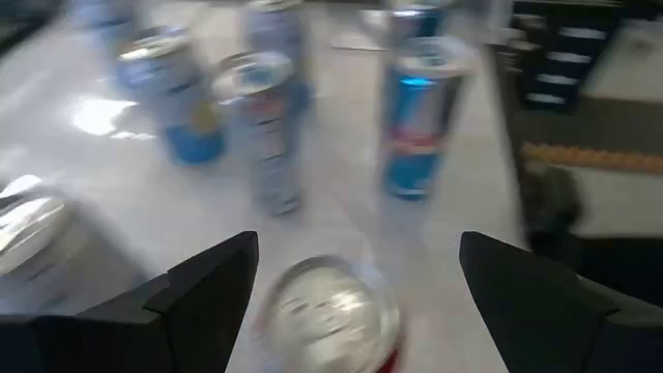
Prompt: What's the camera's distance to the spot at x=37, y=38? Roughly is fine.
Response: Approx. 0.54 m

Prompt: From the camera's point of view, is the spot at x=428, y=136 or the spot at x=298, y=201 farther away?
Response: The spot at x=298, y=201

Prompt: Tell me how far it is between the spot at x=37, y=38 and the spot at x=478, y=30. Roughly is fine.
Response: Approx. 0.71 m

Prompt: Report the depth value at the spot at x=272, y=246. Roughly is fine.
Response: Approx. 0.30 m

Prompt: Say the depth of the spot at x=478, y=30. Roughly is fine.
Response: Approx. 0.52 m

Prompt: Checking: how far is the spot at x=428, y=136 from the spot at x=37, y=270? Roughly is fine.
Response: Approx. 0.25 m

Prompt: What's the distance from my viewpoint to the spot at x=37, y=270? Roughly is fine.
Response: Approx. 0.16 m

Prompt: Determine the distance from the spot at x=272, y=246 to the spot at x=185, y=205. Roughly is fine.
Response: Approx. 0.10 m

